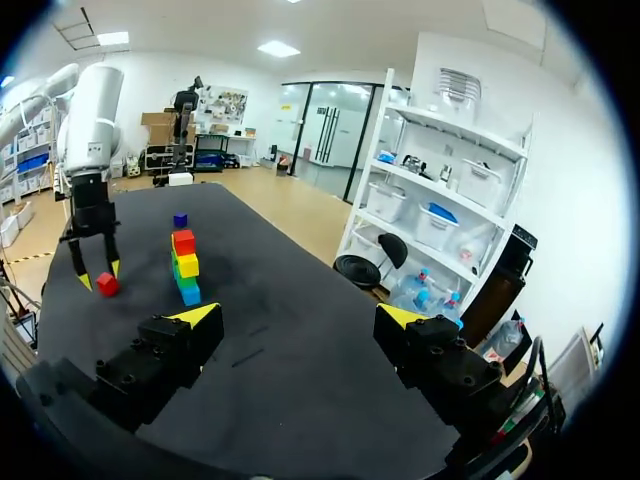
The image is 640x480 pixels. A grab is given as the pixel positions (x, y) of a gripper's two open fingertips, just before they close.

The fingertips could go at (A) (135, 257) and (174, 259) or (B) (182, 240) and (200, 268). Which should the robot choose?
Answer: B

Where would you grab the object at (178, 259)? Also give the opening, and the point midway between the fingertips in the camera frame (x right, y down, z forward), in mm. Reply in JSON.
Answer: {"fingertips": [[169, 255], [199, 248]], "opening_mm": 54, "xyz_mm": [-199, 31, 305]}

